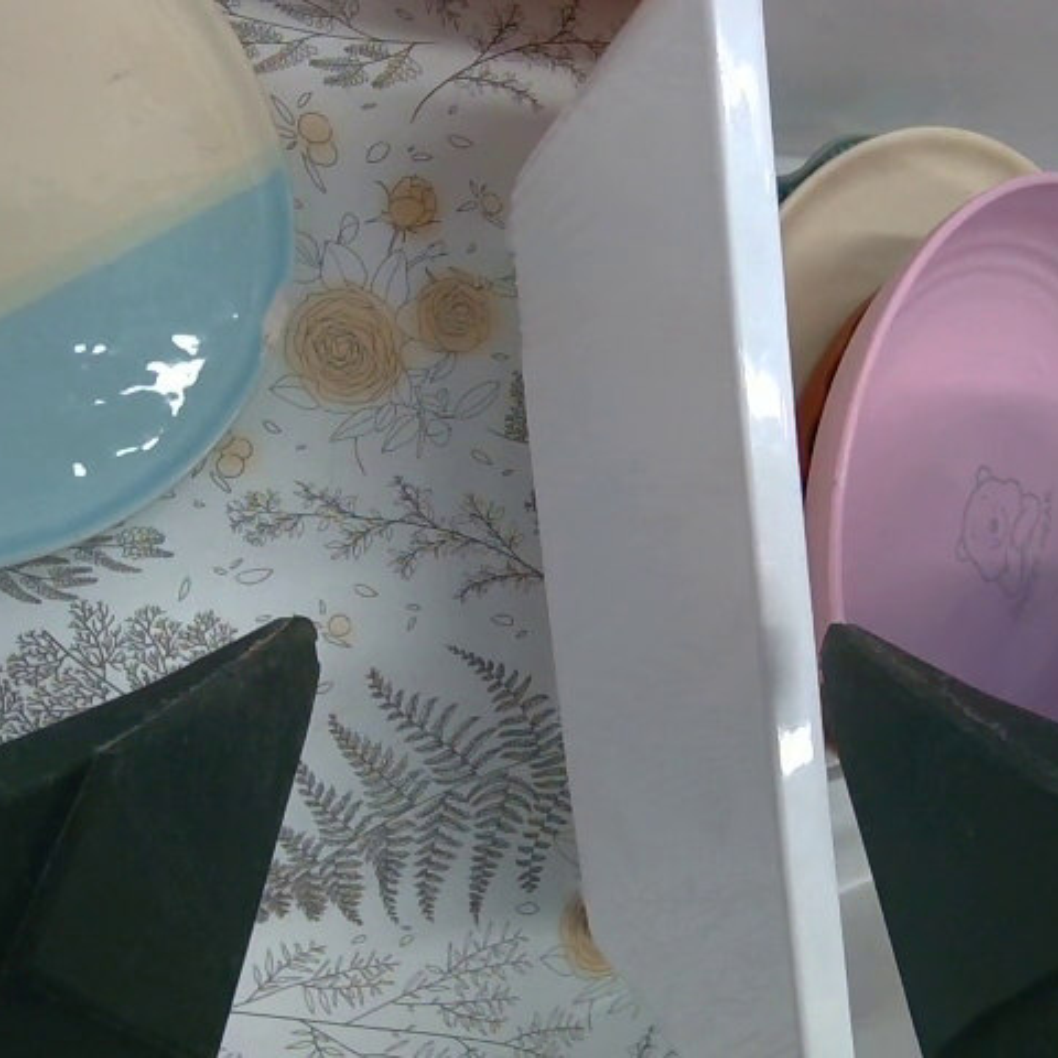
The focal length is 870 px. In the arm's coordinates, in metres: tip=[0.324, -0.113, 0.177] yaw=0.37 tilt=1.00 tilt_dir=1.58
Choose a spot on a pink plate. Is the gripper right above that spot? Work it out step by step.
Pink plate: at (1034, 463)
Spot straight below the gripper: (342, 603)
Error right in the picture ≈ 0.173 m
Error up in the picture ≈ 0.045 m
Picture right, in the arm's axes = (cos(yaw), sin(yaw)) = (cos(0.37), sin(0.37)) = (0.932, 0.362)
Picture up, in the arm's axes = (-sin(yaw), cos(yaw)) = (-0.362, 0.932)
Move = error right × picture right + error up × picture up = 0.173 × (0.932, 0.362) + 0.045 × (-0.362, 0.932) = (0.145, 0.105) m
New position = tip + move = (0.324, -0.113) + (0.145, 0.105) = (0.469, -0.008) m
Length of the move = √(0.145² + 0.105²) = 0.179 m
Lined up (within 0.02 m)? 0.179 ≥ 0.02, so no
